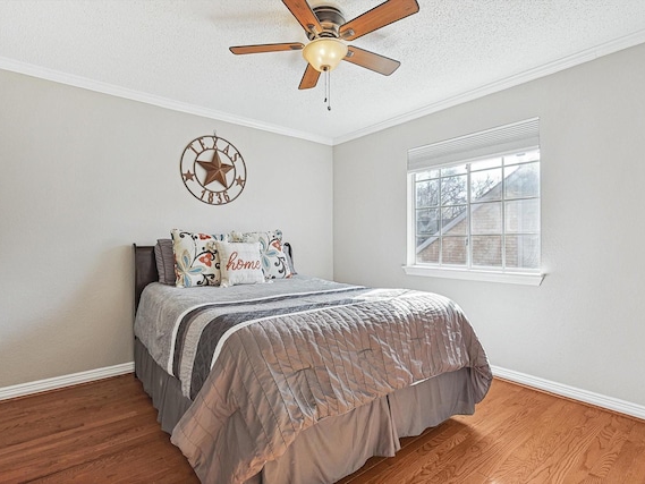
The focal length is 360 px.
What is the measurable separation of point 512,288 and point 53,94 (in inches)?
151

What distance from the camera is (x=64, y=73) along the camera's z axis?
2622mm

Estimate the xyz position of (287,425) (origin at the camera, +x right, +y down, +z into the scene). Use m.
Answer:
(-0.13, 0.66, 1.29)

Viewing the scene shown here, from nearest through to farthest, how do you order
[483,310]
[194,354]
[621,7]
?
[194,354]
[621,7]
[483,310]

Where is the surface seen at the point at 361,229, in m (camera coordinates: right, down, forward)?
(0.44, -0.14, 4.15)

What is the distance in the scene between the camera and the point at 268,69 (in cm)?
264

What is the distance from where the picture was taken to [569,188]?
2.59 meters

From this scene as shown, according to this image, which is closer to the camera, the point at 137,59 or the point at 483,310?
the point at 137,59

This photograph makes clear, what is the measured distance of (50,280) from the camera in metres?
2.60

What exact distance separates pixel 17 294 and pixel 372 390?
2.57 meters

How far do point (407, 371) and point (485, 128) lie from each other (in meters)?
2.25

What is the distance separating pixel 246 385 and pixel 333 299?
0.84 metres

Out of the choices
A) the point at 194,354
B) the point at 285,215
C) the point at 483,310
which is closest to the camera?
the point at 194,354

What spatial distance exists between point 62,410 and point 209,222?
1.84 meters

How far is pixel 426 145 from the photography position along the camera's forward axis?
11.4 ft

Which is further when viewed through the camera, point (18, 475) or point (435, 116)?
point (435, 116)

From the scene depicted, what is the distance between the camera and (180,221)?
3261mm

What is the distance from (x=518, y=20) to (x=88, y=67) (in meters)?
2.88

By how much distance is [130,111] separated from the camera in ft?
9.79

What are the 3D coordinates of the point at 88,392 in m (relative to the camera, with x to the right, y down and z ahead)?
(-1.71, 1.10, 2.55)

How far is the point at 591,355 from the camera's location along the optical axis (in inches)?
98.0

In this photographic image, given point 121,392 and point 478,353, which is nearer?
point 478,353

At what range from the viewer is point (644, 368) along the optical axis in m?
2.28
